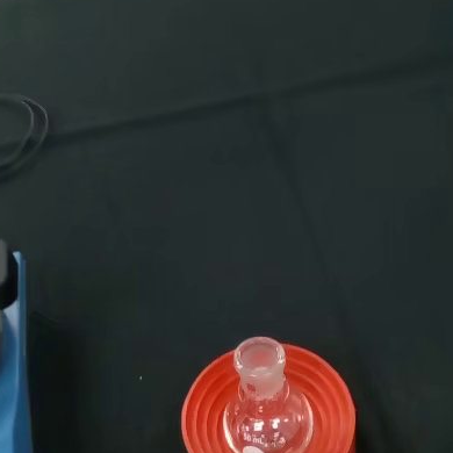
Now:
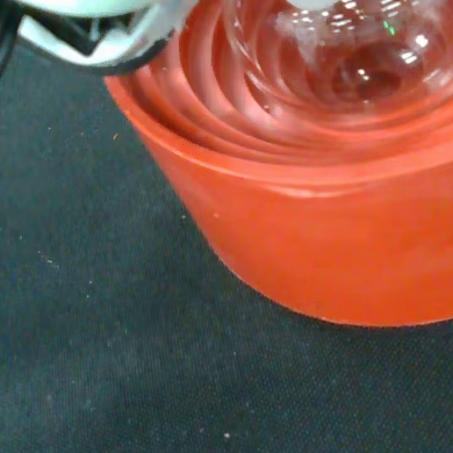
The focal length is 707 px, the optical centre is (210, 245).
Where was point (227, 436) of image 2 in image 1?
out of view
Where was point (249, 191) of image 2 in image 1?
out of view
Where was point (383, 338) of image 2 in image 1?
out of view
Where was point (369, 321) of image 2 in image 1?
out of view
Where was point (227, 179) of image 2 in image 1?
out of view
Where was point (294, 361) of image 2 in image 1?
out of view
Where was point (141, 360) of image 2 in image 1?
out of view
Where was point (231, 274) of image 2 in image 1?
out of view
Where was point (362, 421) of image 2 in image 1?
out of view
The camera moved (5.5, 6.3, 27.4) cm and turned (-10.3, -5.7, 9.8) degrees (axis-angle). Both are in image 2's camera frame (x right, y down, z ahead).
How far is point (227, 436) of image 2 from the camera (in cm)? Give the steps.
In image 1: out of view, so can't triangulate
Depth ≈ 13.7 cm
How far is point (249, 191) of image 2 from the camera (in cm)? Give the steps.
In image 1: out of view, so can't triangulate
Depth ≈ 10.7 cm
